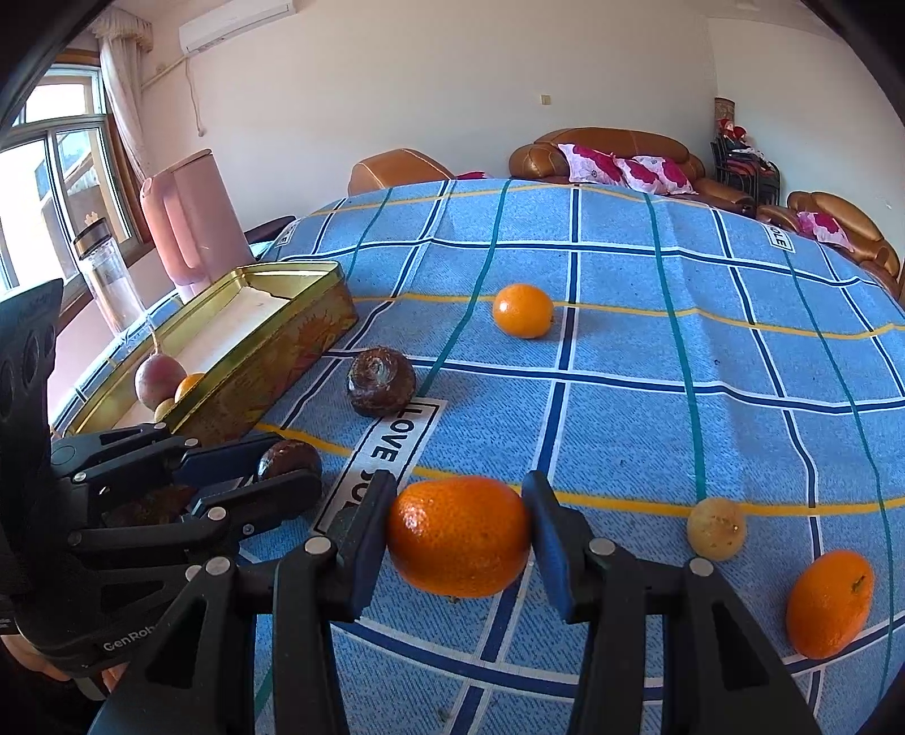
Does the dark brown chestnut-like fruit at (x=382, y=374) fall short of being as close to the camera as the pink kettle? No.
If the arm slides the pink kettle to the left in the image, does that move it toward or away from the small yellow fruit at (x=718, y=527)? Away from.
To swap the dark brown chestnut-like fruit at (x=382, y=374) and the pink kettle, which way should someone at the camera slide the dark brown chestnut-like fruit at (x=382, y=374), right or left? Left.
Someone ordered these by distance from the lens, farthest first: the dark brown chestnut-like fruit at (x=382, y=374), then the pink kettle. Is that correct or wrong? Wrong.
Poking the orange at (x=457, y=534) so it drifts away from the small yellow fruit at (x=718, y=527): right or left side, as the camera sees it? Right.
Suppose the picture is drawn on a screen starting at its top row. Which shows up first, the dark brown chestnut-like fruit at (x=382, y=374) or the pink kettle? The pink kettle.
